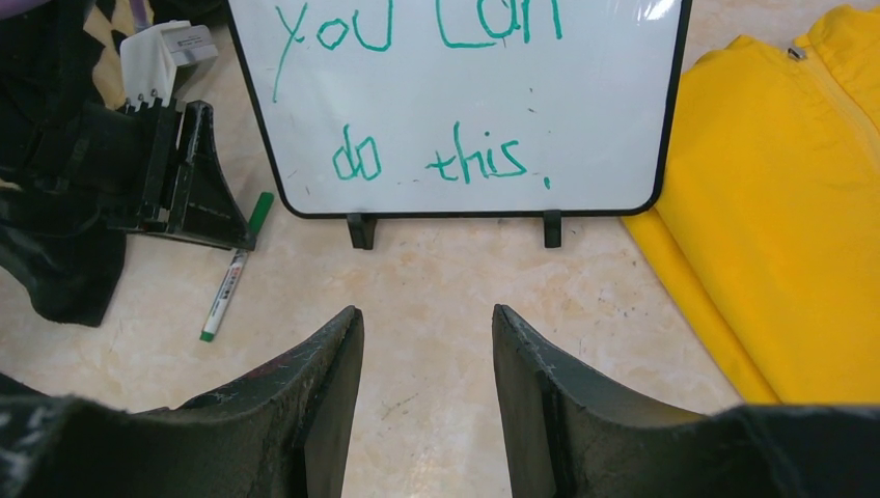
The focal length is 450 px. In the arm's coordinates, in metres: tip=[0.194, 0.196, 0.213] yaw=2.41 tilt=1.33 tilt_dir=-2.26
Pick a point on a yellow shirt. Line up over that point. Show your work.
Yellow shirt: pixel (755, 236)
Where the gripper would land: (471, 402)
Gap right in the picture ≈ 0.201 m
Gap up in the picture ≈ 0.099 m
Picture right, in the arm's axes = (cos(yaw), sin(yaw)) = (cos(2.41), sin(2.41)) = (-0.744, 0.668)
Picture up, in the arm's axes = (-sin(yaw), cos(yaw)) = (-0.668, -0.744)
Move = gap right * picture right + gap up * picture up = 0.201 * (-0.744, 0.668) + 0.099 * (-0.668, -0.744) = (-0.216, 0.061) m
Target = tip + move = (0.194, 0.196) + (-0.216, 0.061) = (-0.022, 0.257) m
Distance to move = sqrt((-0.216)^2 + 0.061^2) = 0.224 m
Lined up to begin with (within 0.02 m)? 0.224 >= 0.02, so no
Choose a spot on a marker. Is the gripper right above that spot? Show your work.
Marker: pixel (264, 202)
Where the gripper would land: (471, 402)
Gap right in the picture ≈ -0.189 m
Gap up in the picture ≈ 0.179 m
Picture right, in the arm's axes = (cos(yaw), sin(yaw)) = (cos(2.41), sin(2.41)) = (-0.744, 0.668)
Picture up, in the arm's axes = (-sin(yaw), cos(yaw)) = (-0.668, -0.744)
Move = gap right * picture right + gap up * picture up = -0.189 * (-0.744, 0.668) + 0.179 * (-0.668, -0.744) = (0.021, -0.259) m
Target = tip + move = (0.194, 0.196) + (0.021, -0.259) = (0.215, -0.063) m
Distance to move = sqrt(0.021^2 + (-0.259)^2) = 0.260 m
Lined up (within 0.02 m)? 0.260 >= 0.02, so no
